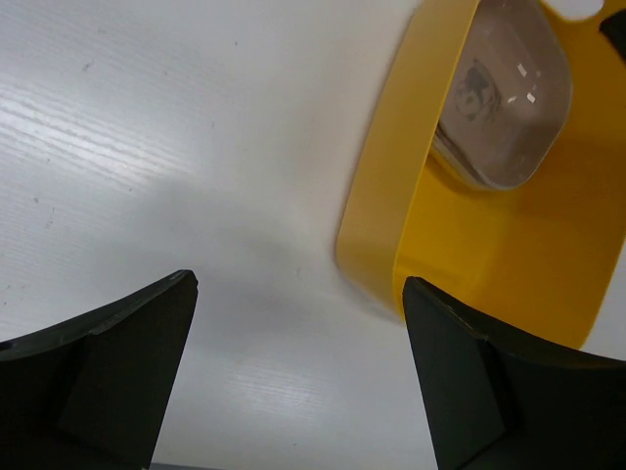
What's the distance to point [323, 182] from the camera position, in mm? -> It's 333 mm away.
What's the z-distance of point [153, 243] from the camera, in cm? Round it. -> I'd estimate 29 cm.
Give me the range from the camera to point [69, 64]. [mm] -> Looks like 256 mm.
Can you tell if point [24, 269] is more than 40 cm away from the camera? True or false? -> False
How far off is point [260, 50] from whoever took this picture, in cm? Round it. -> It's about 30 cm away.
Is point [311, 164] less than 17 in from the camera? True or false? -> True
